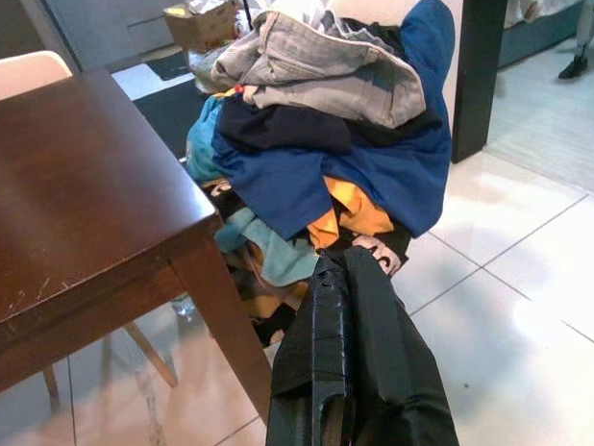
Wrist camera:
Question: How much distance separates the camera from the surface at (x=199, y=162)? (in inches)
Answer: The surface at (x=199, y=162) sits about 26.2 inches away.

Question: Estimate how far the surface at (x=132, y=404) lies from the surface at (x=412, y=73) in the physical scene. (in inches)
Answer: 40.2 inches or so.

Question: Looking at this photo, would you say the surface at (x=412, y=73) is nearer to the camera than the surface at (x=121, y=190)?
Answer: No.

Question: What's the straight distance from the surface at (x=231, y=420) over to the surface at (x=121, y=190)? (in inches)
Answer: It comes to 28.7 inches.

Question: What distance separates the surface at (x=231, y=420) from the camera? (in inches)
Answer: It's 37.0 inches away.

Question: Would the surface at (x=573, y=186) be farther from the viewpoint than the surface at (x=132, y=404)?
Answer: Yes.

